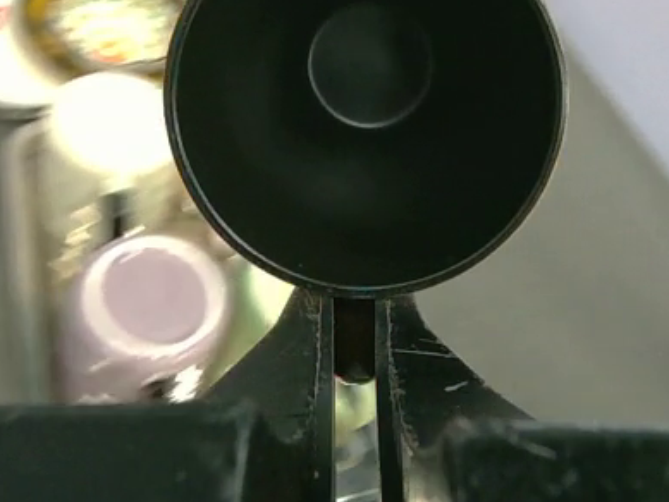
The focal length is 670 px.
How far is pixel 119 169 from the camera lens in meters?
0.40

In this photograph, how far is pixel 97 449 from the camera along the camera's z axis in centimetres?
3.4

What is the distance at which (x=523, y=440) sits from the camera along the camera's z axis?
3.4 cm

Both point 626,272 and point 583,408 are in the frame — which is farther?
point 626,272

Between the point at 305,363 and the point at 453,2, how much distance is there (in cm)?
7.3

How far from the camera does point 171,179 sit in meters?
0.44

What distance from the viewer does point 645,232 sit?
69.6cm

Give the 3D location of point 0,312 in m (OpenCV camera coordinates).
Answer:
(-0.203, 0.037, 0.418)

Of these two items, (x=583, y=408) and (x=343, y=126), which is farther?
(x=583, y=408)

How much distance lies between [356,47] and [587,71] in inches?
30.32

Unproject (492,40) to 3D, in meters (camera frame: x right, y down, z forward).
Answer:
(0.029, -0.039, 0.120)

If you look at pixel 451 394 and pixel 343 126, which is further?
pixel 343 126

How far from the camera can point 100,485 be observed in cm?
3.3

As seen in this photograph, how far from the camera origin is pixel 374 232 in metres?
0.13

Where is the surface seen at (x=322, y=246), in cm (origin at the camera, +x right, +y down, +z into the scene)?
(-0.2, -0.1, 12.7)

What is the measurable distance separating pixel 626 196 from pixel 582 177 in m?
0.06

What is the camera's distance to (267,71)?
5.33 inches

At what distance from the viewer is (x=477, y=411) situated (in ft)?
0.11

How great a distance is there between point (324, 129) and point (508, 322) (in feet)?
1.47

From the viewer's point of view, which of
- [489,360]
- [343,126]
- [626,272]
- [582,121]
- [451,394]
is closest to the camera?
[451,394]

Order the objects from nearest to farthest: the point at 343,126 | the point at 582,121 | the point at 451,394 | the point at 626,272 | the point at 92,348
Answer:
the point at 451,394
the point at 343,126
the point at 92,348
the point at 626,272
the point at 582,121

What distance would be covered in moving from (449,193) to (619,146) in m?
0.71
